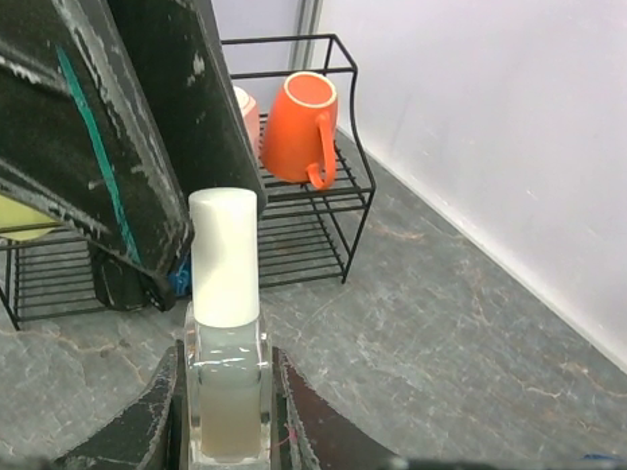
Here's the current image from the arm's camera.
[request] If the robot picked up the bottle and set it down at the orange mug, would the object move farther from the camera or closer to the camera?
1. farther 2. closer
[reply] 1.
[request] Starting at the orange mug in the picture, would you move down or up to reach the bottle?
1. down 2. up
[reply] 1.
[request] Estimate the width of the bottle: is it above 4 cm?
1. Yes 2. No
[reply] 2.
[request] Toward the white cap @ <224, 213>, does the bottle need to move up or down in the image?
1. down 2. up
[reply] 2.
